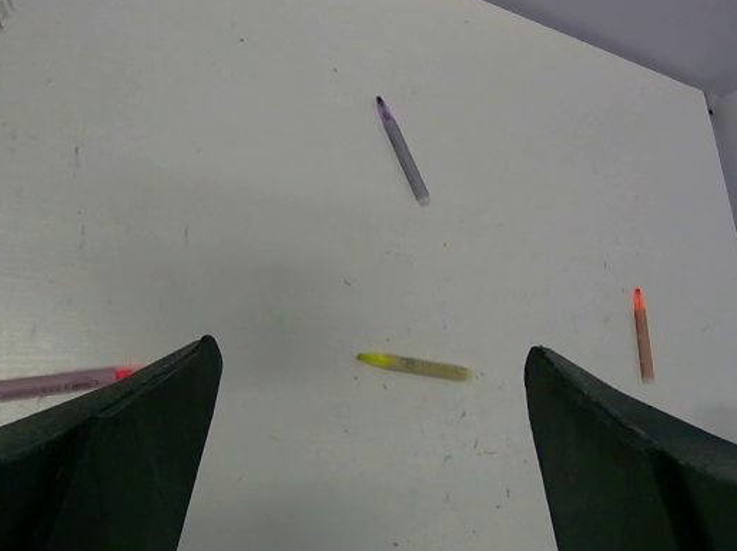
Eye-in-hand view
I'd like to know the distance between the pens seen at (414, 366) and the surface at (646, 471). 0.381 m
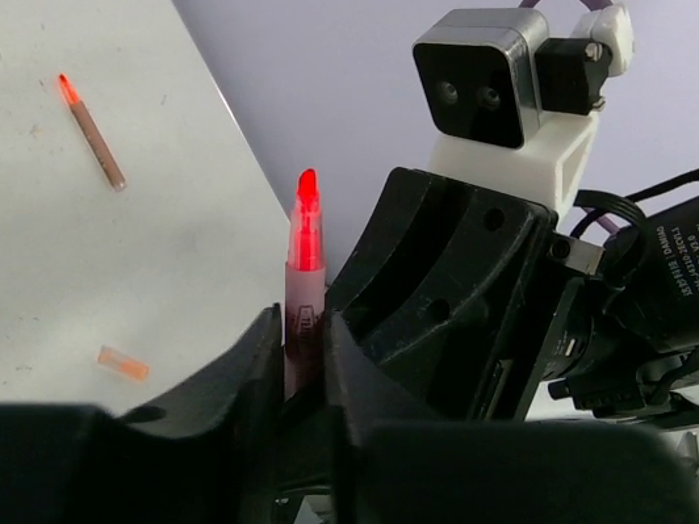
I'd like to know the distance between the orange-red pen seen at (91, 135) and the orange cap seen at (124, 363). 0.197 m
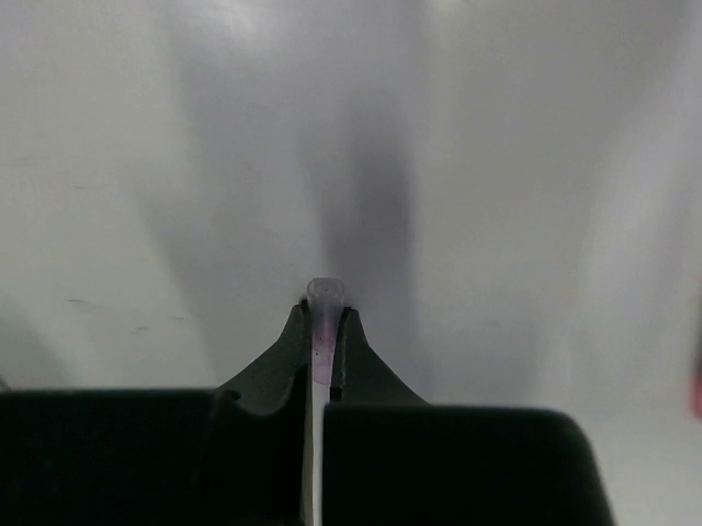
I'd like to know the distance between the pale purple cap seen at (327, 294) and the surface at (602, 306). 0.094 m
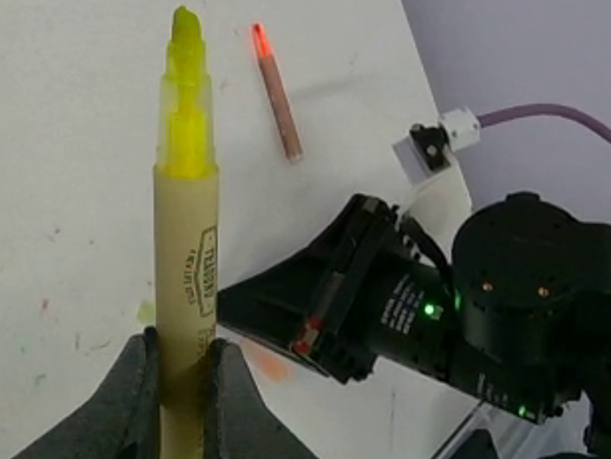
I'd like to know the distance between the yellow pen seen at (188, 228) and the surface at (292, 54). 0.511 m
